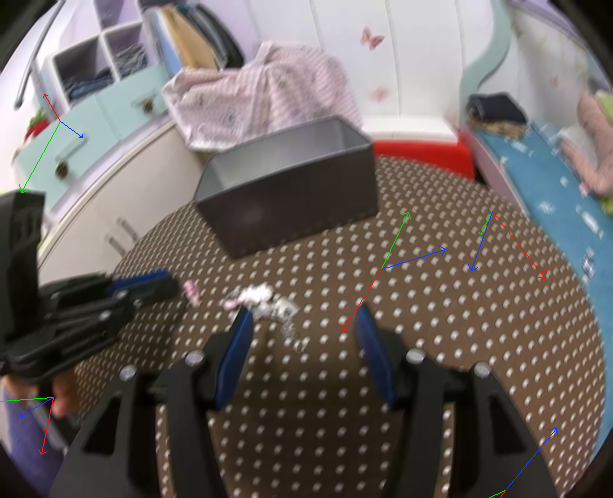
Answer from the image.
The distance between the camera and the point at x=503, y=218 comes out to 160 millimeters.
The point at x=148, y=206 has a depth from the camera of 694 millimeters.
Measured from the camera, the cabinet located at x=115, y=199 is 566 millimeters away.
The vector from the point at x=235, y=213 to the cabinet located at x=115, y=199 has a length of 688 millimeters.
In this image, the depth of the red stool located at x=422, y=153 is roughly 980 millimeters.
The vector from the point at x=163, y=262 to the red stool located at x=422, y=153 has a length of 1166 millimeters.
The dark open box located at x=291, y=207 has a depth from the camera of 180 millimeters.
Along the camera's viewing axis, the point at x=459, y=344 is 114 millimeters out.
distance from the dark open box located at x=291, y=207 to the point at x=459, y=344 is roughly 154 millimeters
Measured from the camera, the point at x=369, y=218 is 202 millimeters away.
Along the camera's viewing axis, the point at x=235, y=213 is 173 millimeters out.
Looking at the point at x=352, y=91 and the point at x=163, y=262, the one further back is the point at x=352, y=91.
